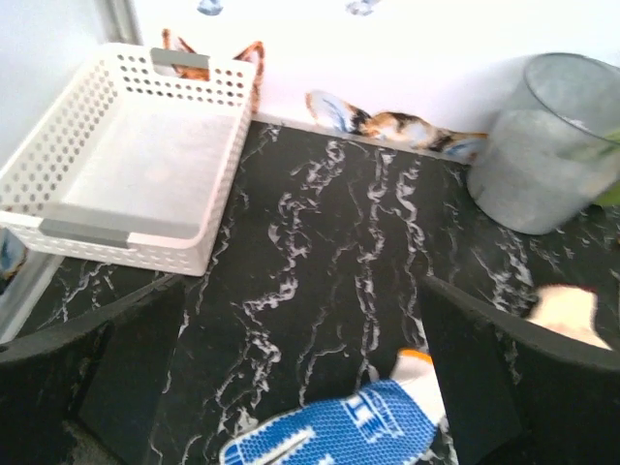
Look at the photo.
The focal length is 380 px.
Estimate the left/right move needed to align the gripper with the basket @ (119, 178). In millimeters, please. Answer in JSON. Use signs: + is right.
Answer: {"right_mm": -229}
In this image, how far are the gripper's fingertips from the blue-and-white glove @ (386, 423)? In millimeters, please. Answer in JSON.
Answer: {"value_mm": 240}
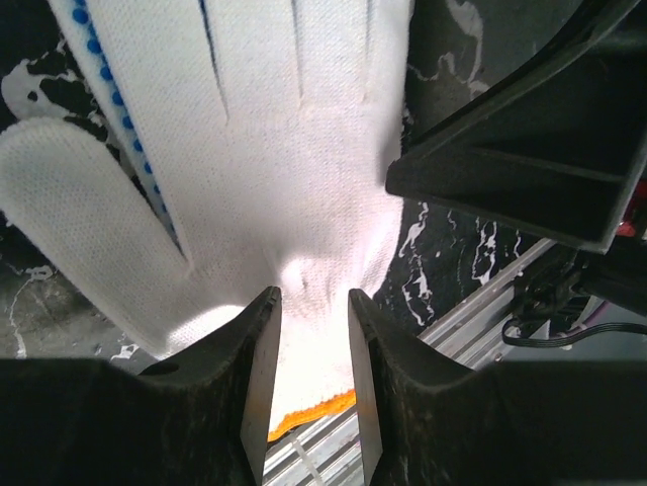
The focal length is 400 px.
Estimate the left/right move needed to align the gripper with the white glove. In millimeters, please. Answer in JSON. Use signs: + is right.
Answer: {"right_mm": -17}
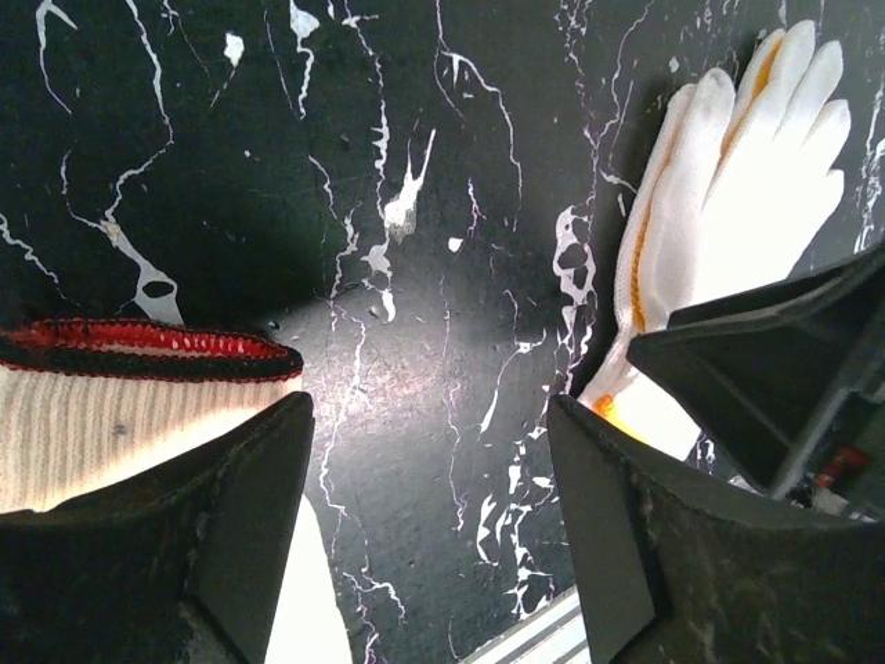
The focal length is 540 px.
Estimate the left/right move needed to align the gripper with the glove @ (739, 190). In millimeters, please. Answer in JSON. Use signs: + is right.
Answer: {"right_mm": 149}
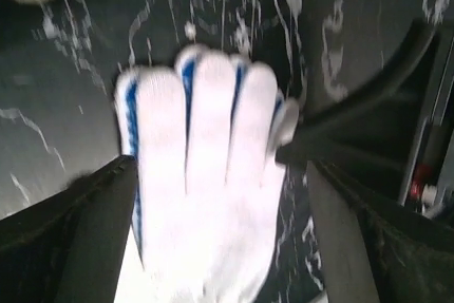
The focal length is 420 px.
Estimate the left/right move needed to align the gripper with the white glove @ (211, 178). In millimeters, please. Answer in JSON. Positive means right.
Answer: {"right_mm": -7}
